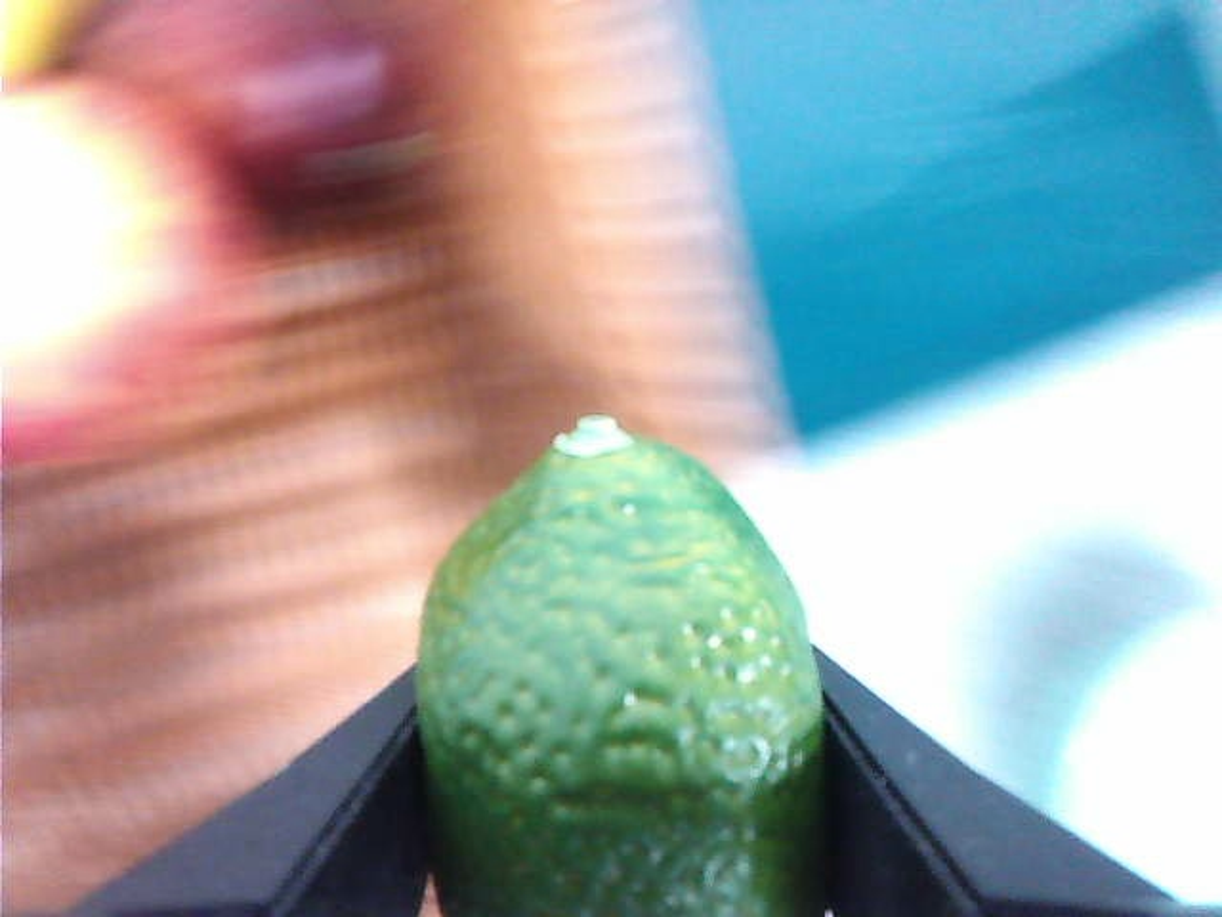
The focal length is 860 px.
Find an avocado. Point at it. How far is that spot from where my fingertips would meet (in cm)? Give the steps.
Where the fingertips would meet: pixel (632, 668), depth ≈ 12.3 cm
Avocado: pixel (621, 677), depth ≈ 8.5 cm
Forward = object depth - fingertip depth = 8.5 - 12.3 = -3.8 cm
Right of the fingertips ≈ -0.1 cm
Down from the fingertips ≈ -0.8 cm
Straight-line distance = √(forward² + right² + down²) = √((-3.8)² + (-0.1)² + (-0.8)²) = 3.9 cm
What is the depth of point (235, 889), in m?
0.069
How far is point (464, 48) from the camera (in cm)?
20.5
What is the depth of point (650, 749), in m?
0.083
